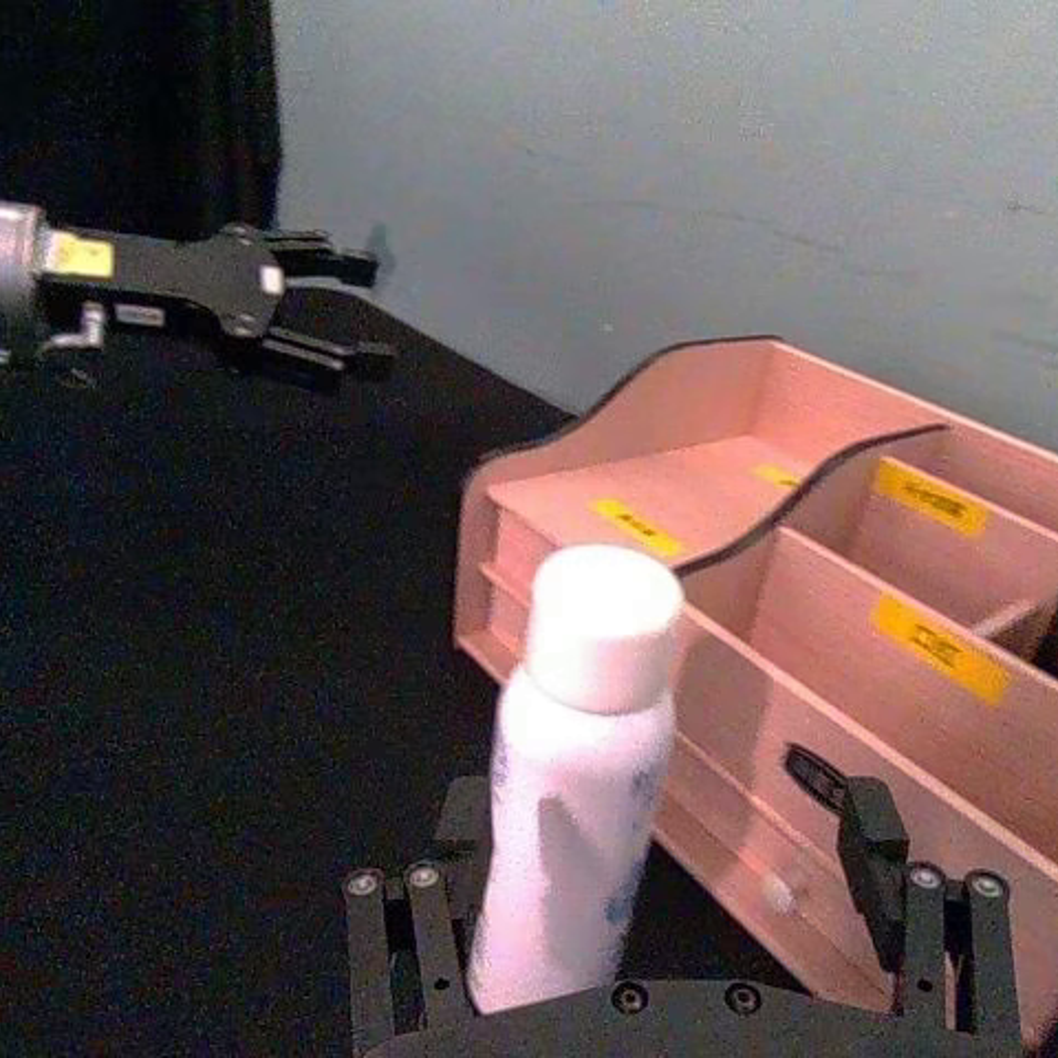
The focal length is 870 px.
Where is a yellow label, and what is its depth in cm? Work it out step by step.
Pixel: (913, 629)
Opposite edges: (875, 606), (1004, 690)
Size in the image = sqrt((1004 - 875)^2 + (690 - 606)^2) = 154 px
Real size ≈ 5.0 cm
Distance = focal length * real size / size in the image = 870 * 5.0 / 154 = 28.2 cm
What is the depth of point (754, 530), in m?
0.333
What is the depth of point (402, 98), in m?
0.793
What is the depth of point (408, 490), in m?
0.548
